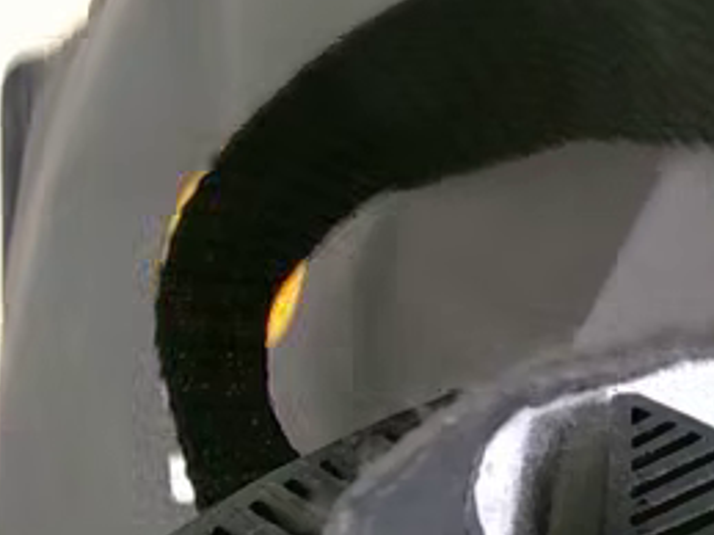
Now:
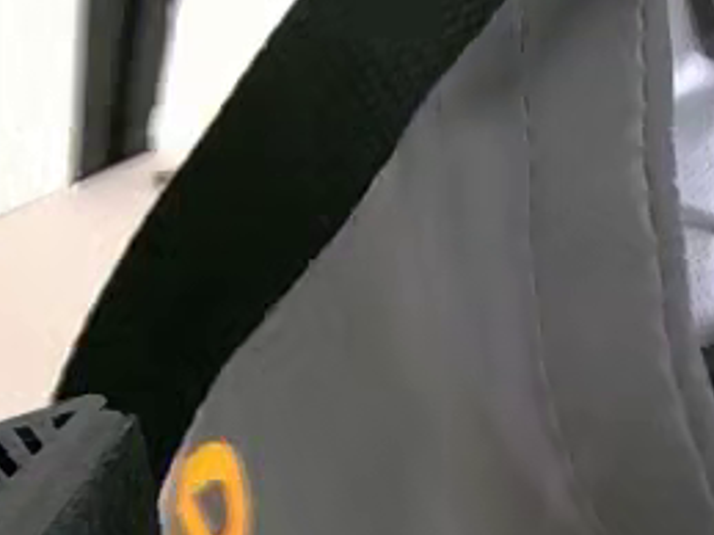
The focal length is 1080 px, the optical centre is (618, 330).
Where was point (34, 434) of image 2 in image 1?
on the gripper
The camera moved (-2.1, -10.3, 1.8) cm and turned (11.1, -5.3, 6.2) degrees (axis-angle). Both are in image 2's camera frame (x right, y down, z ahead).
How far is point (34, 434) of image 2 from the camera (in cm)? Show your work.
Match in image 1: it moves with the camera, so can't triangulate
Depth by eye ≈ 10.4 cm
